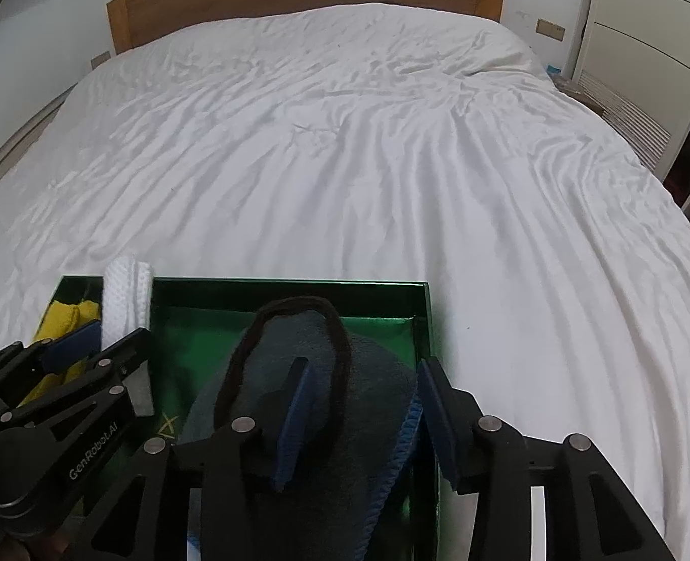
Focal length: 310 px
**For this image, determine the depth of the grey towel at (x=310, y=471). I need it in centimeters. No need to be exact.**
9

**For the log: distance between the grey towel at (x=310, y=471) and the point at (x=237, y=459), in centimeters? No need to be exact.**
4

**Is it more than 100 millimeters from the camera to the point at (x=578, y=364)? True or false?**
True

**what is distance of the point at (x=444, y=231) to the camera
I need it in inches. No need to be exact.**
8

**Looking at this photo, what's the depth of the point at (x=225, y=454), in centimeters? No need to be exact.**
6

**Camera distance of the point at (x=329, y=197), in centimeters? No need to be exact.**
23

